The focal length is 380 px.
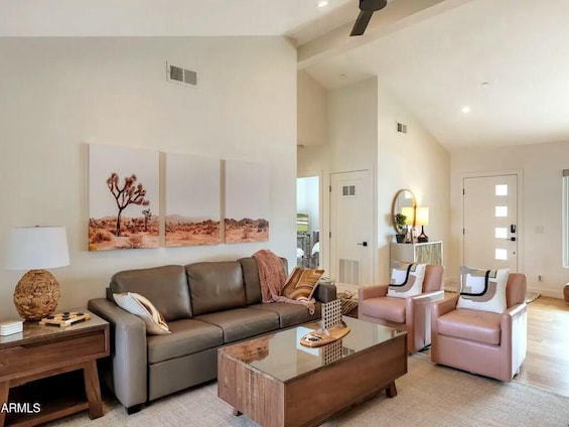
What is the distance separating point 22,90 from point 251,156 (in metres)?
2.30

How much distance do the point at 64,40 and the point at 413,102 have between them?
502 centimetres

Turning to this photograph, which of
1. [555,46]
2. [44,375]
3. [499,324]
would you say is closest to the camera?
[44,375]

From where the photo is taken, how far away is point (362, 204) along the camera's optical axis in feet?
20.4

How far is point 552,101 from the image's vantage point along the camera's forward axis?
5.43m

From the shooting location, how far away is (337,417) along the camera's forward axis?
8.62ft

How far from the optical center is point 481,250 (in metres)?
7.16

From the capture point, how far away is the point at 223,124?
4349mm

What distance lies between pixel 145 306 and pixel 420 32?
175 inches

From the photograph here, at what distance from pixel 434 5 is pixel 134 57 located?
2.98 meters

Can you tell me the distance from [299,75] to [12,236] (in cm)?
489

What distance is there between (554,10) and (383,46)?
6.28ft

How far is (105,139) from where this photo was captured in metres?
3.47

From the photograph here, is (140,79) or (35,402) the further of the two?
(140,79)

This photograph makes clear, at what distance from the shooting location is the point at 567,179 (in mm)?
6271

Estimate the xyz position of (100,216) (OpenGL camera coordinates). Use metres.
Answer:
(-1.63, -0.02, -3.43)

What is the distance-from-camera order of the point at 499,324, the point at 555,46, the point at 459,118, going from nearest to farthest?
1. the point at 499,324
2. the point at 555,46
3. the point at 459,118

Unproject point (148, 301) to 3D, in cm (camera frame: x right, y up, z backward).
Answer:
(-105, -68, -301)

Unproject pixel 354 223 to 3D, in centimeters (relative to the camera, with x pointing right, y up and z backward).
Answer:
(117, -16, -636)

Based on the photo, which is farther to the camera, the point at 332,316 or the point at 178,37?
the point at 178,37

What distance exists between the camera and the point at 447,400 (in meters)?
2.84

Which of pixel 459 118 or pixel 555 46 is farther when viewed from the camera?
pixel 459 118

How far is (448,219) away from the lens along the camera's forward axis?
762 centimetres
